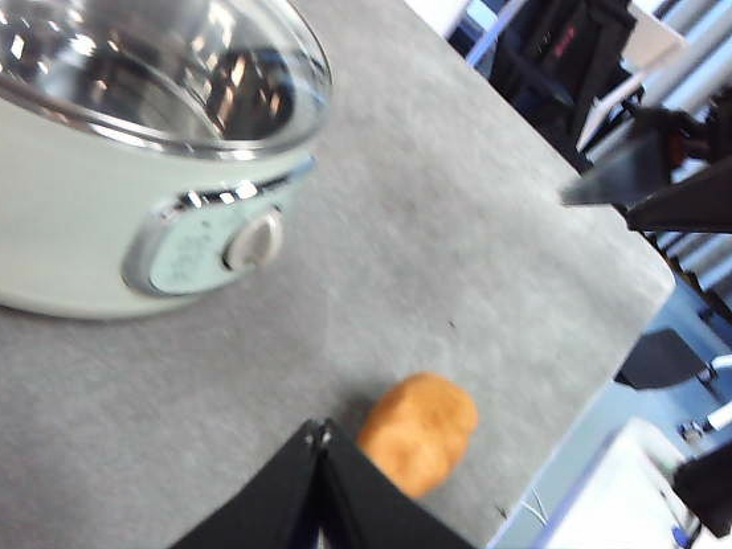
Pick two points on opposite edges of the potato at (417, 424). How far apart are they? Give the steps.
Actual span ≈ 5.8 cm
Edge pixels: (386, 393), (456, 463)
Span in the image = sqrt((456 - 386)^2 + (463 - 393)^2) = 99 px
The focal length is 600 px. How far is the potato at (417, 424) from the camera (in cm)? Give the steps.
Depth = focal length * actual span / span in the image = 600 * 5.8 / 99 = 35.2 cm
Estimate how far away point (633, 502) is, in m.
0.51
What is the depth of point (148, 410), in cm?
32.2
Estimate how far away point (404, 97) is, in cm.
75.0
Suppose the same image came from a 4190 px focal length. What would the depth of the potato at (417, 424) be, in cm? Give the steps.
Depth = focal length * actual span / span in the image = 4190 * 5.8 / 99 = 245.5 cm
